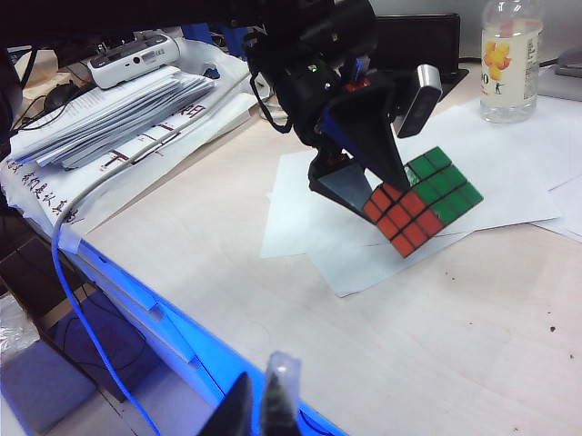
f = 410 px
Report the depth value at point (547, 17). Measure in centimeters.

Approximately 58.5 centimeters.

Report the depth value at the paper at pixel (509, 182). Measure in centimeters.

Approximately 44.4 centimeters.

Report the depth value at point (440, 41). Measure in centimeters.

Approximately 65.9 centimeters.

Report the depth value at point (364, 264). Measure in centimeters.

Approximately 40.8 centimeters.

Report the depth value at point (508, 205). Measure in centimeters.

Approximately 41.8 centimeters.

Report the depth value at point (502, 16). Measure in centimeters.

Approximately 46.6 centimeters.

